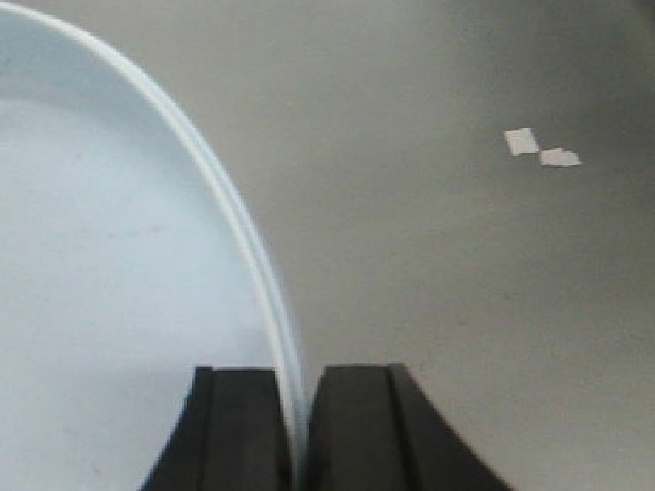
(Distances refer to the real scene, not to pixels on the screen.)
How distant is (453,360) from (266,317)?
1120mm

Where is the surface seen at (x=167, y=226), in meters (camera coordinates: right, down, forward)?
(-0.031, -0.004, 0.149)

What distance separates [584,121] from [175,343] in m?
1.406

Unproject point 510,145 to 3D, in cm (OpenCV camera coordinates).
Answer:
(28.4, -15.6, 119.8)

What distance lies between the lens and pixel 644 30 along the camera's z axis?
4.660 ft

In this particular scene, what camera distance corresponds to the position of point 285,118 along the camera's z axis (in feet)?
3.618

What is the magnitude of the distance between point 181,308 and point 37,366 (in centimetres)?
3.7

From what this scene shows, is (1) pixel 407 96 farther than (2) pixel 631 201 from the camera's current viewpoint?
No

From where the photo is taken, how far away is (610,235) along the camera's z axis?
1.609m

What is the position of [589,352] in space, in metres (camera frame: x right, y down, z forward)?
(0.455, 0.186, 1.369)

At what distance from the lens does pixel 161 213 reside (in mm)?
150

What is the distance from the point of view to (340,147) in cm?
114.9

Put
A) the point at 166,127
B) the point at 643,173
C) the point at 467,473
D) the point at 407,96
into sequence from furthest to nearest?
the point at 643,173, the point at 407,96, the point at 166,127, the point at 467,473

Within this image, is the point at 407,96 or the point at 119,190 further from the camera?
the point at 407,96

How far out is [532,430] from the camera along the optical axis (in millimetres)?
1102

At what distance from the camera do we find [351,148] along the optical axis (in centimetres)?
115.6

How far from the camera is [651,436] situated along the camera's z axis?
1078 mm

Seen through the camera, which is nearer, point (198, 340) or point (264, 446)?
point (264, 446)

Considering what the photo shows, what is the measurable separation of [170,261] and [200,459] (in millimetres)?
63

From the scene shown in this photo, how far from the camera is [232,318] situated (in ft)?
0.457

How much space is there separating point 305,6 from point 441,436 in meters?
1.128

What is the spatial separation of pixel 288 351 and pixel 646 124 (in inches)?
64.23

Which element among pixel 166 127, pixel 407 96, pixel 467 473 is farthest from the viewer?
pixel 407 96
